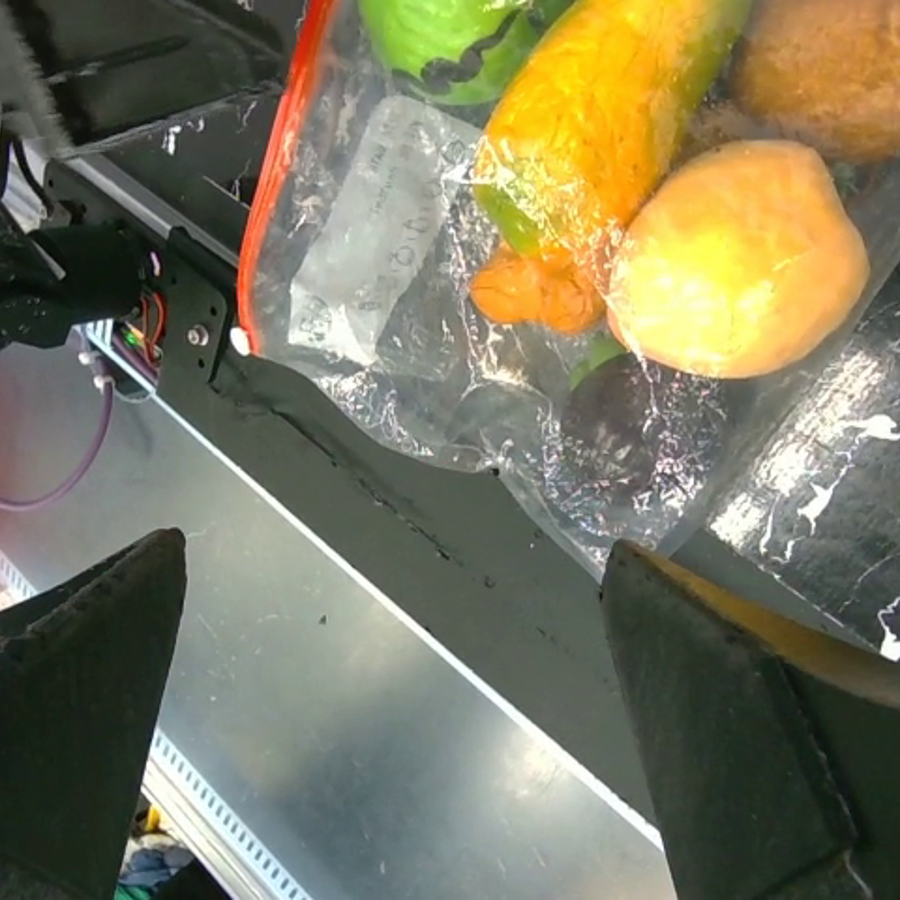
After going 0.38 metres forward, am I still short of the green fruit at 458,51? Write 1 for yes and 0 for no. 0
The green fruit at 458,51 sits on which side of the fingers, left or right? The answer is right.
